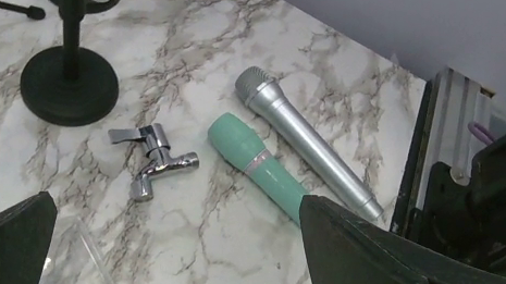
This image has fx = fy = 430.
Relative to the end effector, the round-based stand near [62, 100] falls on the left.
The forward distance from the fingertips along the tool axis to the silver cylindrical microphone near [258, 89] is 30.9 cm.
The forward distance from the fingertips along the tool axis to the round-based stand near [62, 100] is 26.6 cm.
With respect to the gripper tips, the lateral displacement of the chrome tap near [152, 135] is 4.2 cm to the left.
The horizontal offset in the image from the tool tip to the silver cylindrical microphone near [258, 89] is 8.0 cm to the right.
